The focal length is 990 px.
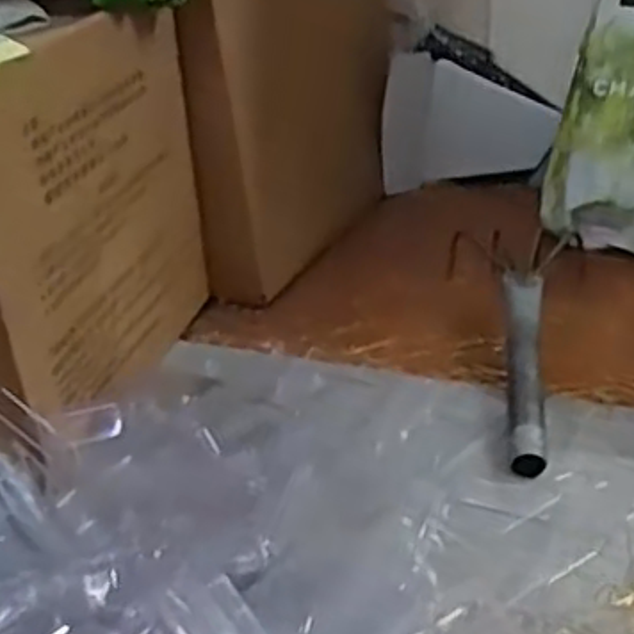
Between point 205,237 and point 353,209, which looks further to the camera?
point 353,209

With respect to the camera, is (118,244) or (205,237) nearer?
(118,244)

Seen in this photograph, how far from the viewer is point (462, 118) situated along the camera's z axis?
1.057 m

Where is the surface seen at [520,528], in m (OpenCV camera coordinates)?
(0.125, 0.129, 0.601)

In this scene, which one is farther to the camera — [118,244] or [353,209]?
[353,209]

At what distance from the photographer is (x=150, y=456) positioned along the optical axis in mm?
591

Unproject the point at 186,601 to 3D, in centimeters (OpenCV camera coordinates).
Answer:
(-6.4, 13.9, 48.5)

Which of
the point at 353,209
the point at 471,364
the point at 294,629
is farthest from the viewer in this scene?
the point at 353,209

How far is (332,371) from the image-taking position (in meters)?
0.768

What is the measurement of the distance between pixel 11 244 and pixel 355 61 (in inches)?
19.69

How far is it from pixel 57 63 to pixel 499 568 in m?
0.412

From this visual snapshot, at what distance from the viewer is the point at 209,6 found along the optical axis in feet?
2.496

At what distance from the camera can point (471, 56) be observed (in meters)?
1.043

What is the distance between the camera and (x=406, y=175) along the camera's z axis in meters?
1.100

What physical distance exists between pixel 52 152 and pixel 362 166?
0.457 meters

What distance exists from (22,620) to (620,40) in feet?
2.202

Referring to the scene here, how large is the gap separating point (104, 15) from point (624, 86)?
17.59 inches

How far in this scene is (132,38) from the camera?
28.49 inches

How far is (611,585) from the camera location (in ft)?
1.839

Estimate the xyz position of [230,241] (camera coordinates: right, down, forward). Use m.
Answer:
(-0.074, -0.065, 0.858)

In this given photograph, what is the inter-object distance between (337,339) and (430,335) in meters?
0.090

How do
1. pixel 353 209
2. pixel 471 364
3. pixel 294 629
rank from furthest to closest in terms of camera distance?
1. pixel 353 209
2. pixel 471 364
3. pixel 294 629

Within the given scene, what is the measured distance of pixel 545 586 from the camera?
557mm
